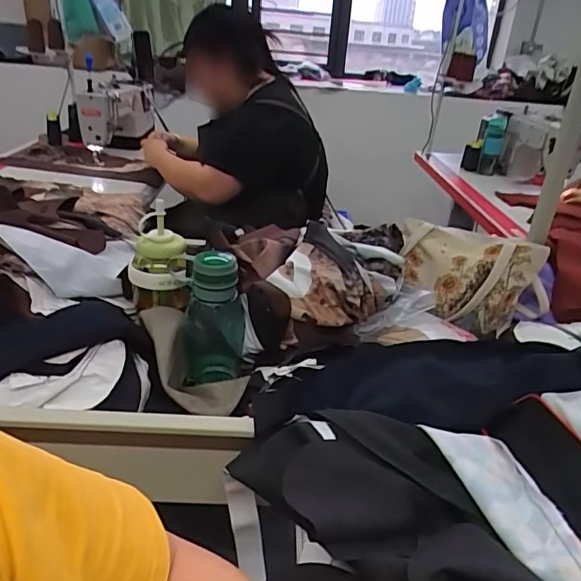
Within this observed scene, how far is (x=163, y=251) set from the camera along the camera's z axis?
78.5cm

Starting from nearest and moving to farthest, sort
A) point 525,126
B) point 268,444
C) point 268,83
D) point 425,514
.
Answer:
point 425,514 → point 268,444 → point 268,83 → point 525,126

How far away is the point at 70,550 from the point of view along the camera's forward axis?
0.893 feet

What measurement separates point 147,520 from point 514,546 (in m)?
0.308

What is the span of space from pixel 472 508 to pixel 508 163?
1.710 meters

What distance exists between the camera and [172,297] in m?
0.859

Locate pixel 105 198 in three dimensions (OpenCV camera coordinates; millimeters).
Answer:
(-461, -230, 1243)

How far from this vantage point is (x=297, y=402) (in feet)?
1.912

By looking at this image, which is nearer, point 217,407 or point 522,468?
point 522,468

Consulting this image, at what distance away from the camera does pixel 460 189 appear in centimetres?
175.2

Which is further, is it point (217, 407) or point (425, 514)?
point (217, 407)

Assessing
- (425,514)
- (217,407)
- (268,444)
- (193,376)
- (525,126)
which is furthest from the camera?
(525,126)

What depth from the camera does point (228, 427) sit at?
59.1cm

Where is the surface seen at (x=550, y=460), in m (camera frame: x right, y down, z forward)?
(0.260, 0.170, 0.500)

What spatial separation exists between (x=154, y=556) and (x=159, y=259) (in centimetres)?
52.4

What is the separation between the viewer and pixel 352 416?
1.785 feet

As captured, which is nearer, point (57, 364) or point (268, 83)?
point (57, 364)

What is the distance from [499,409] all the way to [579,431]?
7.9 centimetres

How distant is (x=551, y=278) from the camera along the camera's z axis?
98.4 centimetres

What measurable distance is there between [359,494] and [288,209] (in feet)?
3.297

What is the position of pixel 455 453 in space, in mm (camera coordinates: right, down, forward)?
(166, 163, 501)

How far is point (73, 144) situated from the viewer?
163.0 centimetres

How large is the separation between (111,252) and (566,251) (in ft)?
3.080
